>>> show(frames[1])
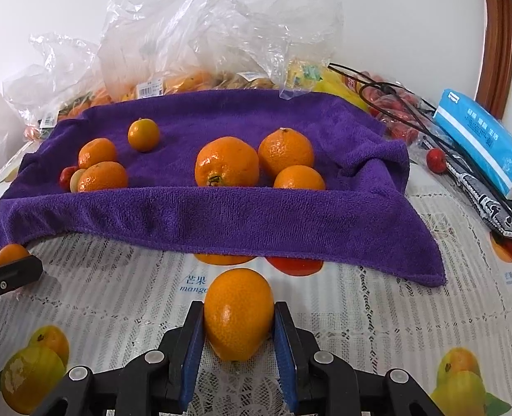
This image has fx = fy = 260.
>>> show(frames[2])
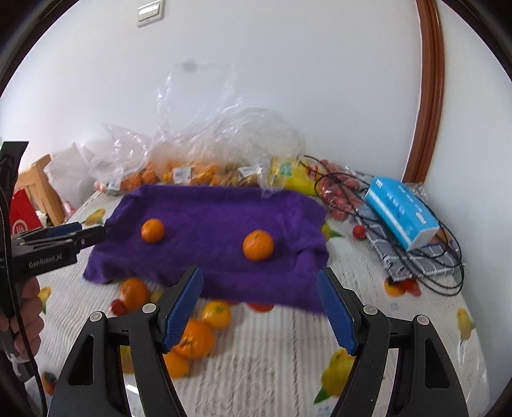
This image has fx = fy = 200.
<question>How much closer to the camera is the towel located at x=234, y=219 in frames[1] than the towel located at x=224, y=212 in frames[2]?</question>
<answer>230mm</answer>
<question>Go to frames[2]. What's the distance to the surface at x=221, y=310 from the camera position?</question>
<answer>190mm</answer>
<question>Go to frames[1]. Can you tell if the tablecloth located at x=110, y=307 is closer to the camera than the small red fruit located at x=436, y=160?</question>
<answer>yes</answer>
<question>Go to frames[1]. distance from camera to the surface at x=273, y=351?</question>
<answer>107mm</answer>
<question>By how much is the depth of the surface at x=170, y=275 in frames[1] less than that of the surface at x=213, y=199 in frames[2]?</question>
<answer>246mm</answer>
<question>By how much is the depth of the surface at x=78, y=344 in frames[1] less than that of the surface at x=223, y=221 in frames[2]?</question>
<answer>248mm</answer>
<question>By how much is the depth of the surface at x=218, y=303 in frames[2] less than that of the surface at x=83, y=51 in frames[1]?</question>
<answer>39mm</answer>
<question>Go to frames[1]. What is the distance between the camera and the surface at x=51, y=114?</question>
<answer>302mm</answer>
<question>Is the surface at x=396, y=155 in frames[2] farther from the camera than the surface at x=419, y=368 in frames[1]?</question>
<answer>yes</answer>
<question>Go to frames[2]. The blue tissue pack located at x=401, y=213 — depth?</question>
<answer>285mm</answer>
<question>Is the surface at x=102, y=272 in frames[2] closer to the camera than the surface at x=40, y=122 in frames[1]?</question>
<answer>yes</answer>
